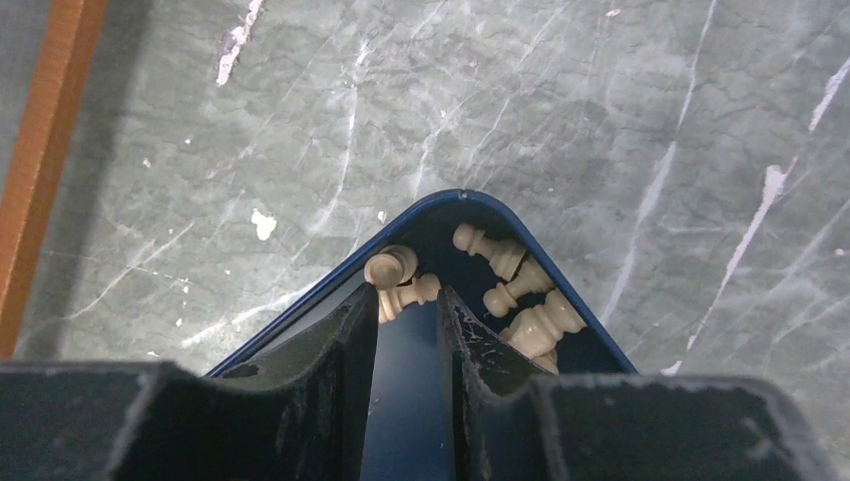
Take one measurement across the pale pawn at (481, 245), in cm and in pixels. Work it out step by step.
True span ≈ 2.6 cm
Endpoints: (454, 232), (518, 264)
Span in pixels = √((518 − 454)² + (264 − 232)²) = 72 px
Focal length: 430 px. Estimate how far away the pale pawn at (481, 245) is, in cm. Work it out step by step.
Distance = focal length × true span / span in pixels = 430 × 2.6 / 72 = 15.5 cm
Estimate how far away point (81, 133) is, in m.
0.202
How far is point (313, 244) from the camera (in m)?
0.189
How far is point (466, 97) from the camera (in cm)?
17.8
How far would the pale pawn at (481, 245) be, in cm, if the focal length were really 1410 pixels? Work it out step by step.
Distance = focal length × true span / span in pixels = 1410 × 2.6 / 72 = 50.9 cm
